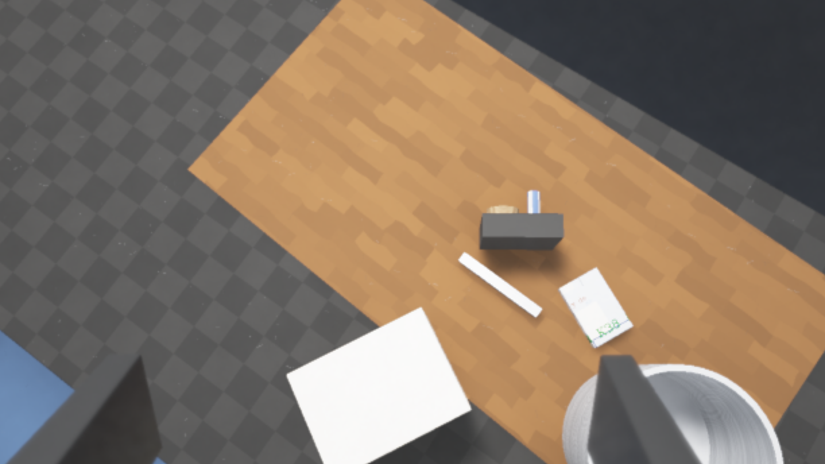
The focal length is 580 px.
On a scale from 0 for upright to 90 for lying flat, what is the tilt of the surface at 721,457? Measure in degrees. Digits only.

2

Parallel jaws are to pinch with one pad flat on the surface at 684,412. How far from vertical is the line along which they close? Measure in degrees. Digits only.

0

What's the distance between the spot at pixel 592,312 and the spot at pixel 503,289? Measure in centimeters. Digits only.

8.0

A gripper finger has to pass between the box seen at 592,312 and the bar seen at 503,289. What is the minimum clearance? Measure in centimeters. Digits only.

2.3

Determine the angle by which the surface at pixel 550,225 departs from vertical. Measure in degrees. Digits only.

90

